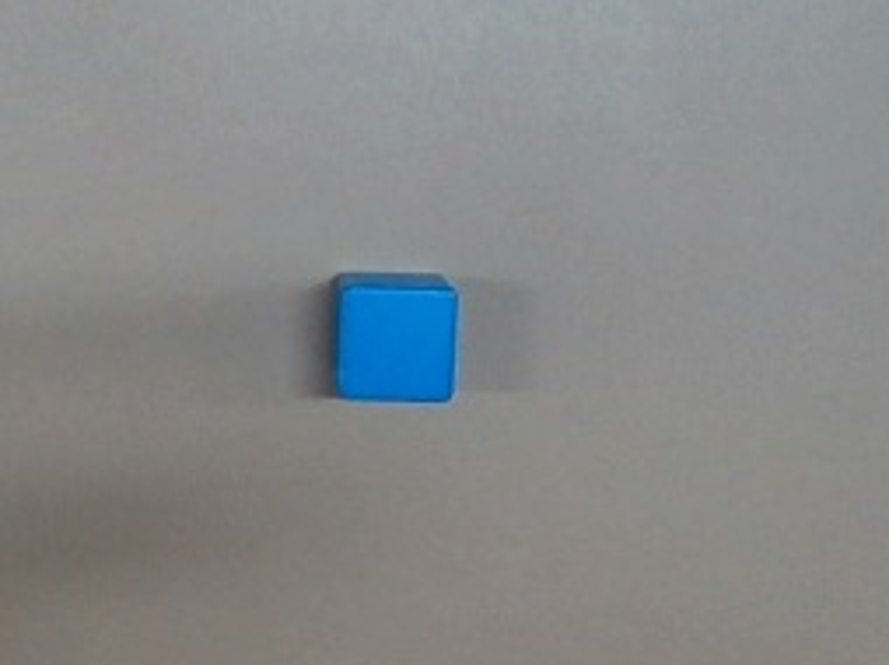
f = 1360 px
Query: Looking at the picture, what's the actual width of the blue block?
A) 5.0 centimetres
B) 10.1 centimetres
C) 2.5 centimetres
Result: A)
Query: What's the camera's distance to the blue block?
A) 57.3 centimetres
B) 117.0 centimetres
C) 238.8 centimetres
D) 487.5 centimetres
Result: A)
